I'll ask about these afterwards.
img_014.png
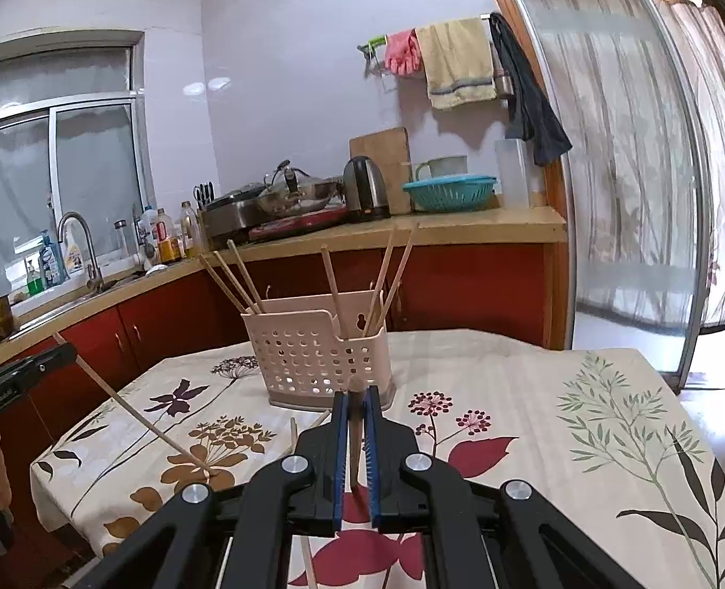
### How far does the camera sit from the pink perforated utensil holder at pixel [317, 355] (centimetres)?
~38.5 cm

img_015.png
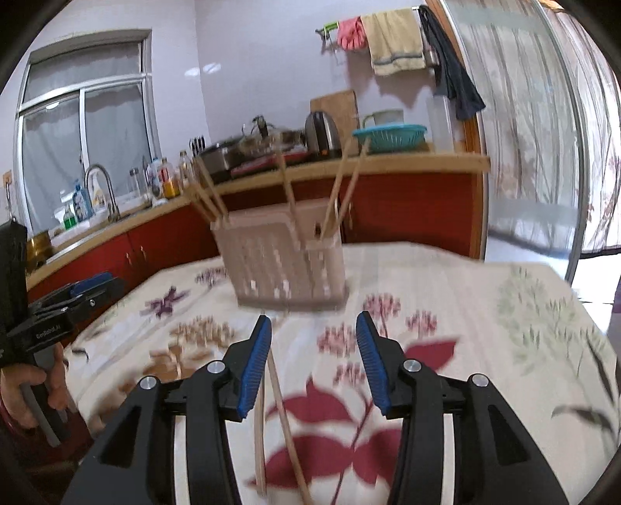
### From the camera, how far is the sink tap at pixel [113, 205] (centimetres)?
~94.0 cm

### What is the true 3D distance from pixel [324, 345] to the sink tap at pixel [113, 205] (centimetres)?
~136.4 cm

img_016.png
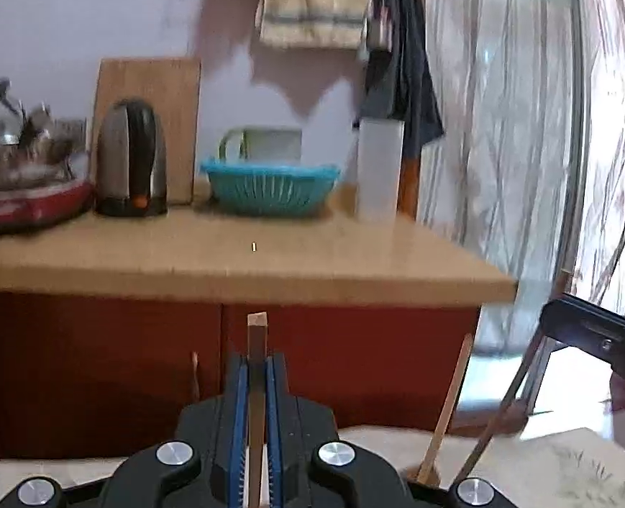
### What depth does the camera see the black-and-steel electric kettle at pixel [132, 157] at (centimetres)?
~73.8 cm

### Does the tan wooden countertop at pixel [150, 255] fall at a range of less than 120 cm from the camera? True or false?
true

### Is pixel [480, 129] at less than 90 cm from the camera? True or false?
false

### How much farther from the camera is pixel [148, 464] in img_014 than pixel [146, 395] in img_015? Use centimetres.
26.3 cm

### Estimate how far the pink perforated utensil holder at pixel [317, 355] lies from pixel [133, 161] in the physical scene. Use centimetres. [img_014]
~181.3 cm

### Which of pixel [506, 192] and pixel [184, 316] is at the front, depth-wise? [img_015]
pixel [184, 316]

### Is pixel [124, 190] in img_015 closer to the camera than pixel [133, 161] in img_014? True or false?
true

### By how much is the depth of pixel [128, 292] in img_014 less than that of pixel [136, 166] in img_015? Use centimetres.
42.5 cm

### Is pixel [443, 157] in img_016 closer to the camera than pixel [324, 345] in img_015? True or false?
false

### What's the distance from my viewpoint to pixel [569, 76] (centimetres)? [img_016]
~134.2 cm

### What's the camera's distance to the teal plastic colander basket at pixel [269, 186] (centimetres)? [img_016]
~80.6 cm

